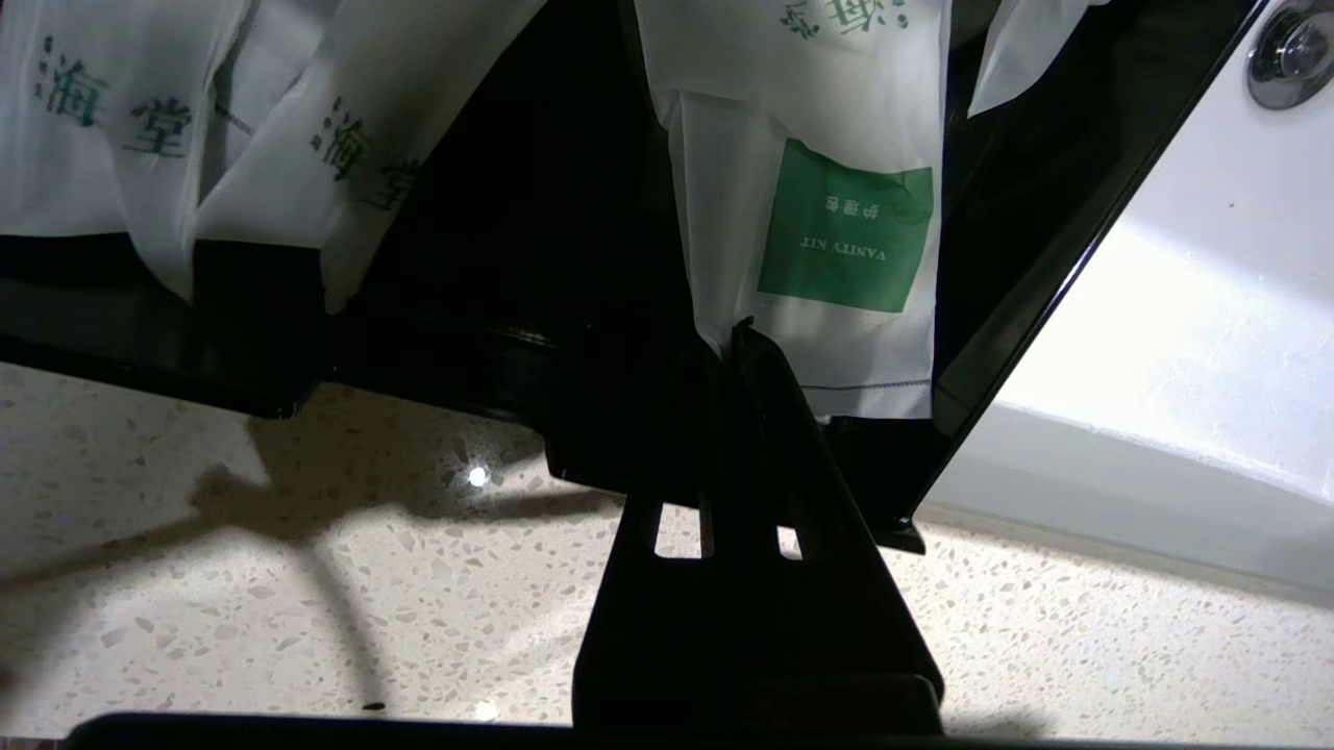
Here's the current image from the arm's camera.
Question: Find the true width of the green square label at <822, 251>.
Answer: 0.032 m or so.

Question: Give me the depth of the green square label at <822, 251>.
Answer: Close to 0.134 m.

